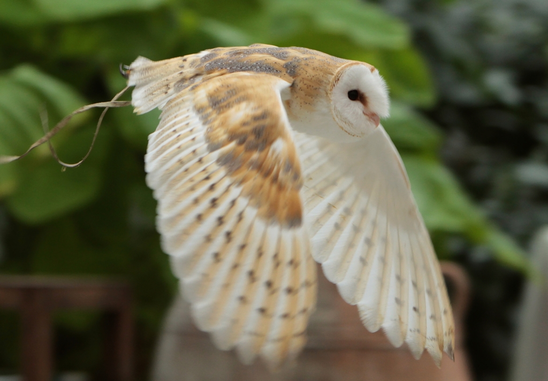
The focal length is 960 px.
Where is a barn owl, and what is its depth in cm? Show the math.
Position in the image: (287, 198)
Endpoints: (177, 58), (437, 362)
Size in the image = √((437 - 177)² + (362 - 58)²) = 400 px
Real size ≈ 40.0 cm
Depth = focal length · real size / size in the image = 960 · 40.0 / 400 = 96.0 cm
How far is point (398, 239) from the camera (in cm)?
123.5
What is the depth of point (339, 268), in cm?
110.9
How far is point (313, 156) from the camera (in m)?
1.302
